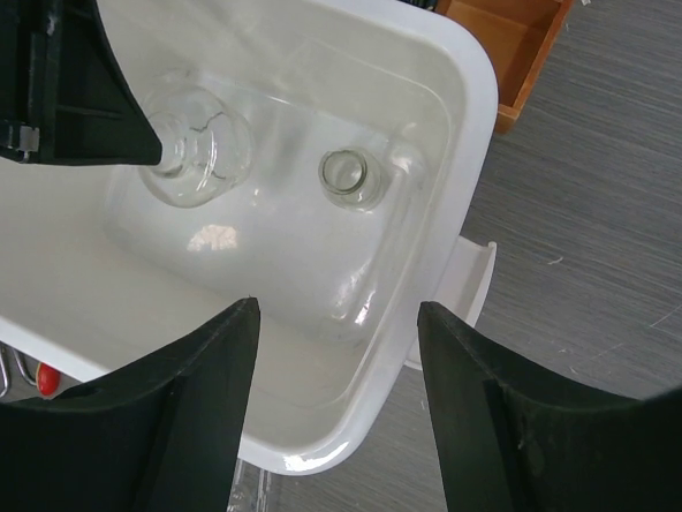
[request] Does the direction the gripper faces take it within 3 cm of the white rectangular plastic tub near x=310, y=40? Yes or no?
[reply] yes
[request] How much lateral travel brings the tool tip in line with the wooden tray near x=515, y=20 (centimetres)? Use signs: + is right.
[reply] 14.1
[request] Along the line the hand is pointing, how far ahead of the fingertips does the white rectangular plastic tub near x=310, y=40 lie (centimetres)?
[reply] 17.7
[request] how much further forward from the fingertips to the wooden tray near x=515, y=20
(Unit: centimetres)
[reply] 29.7
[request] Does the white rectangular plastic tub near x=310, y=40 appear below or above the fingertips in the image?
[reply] above
